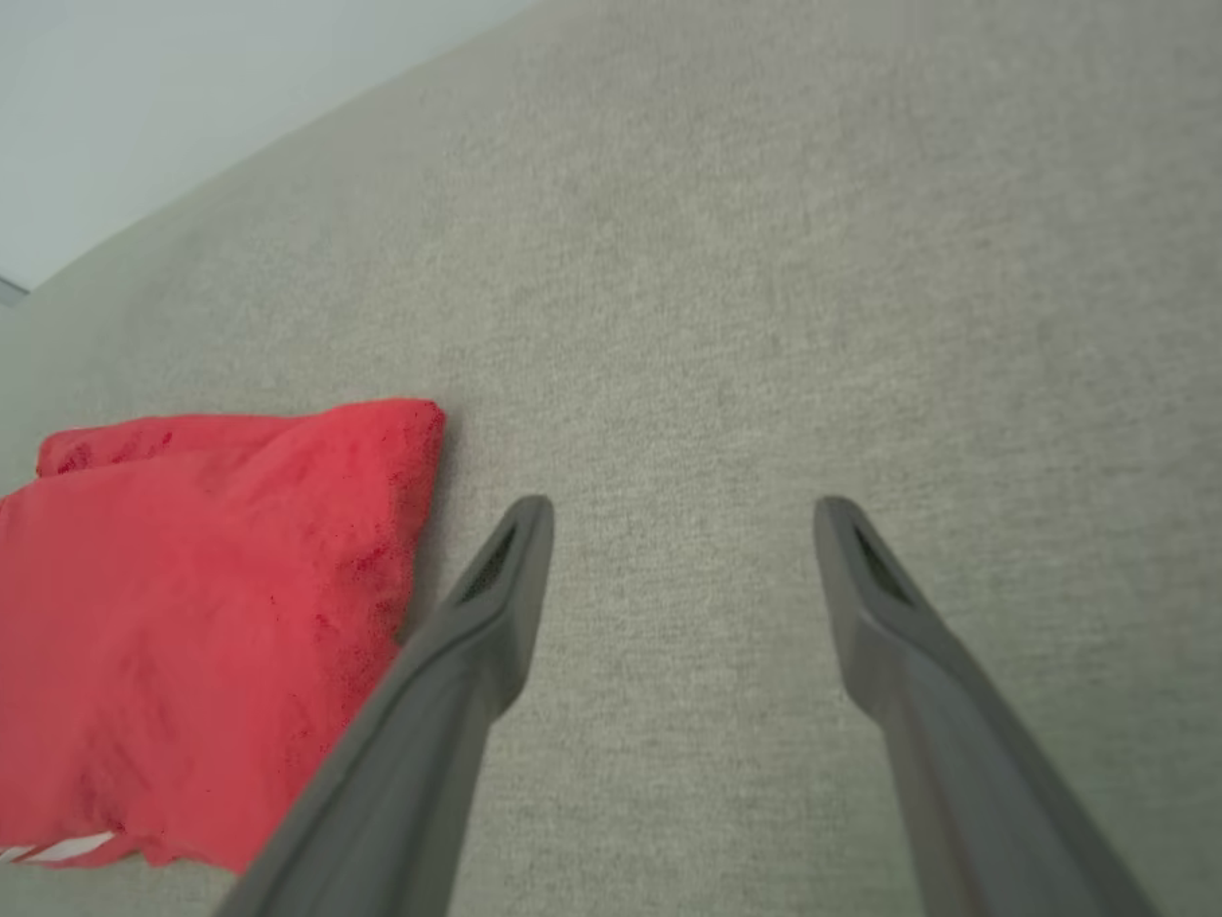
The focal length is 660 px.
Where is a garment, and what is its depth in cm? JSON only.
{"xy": [176, 600], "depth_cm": 20.8}
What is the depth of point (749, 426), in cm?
18.6
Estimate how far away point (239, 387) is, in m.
0.30
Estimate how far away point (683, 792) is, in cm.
16.1
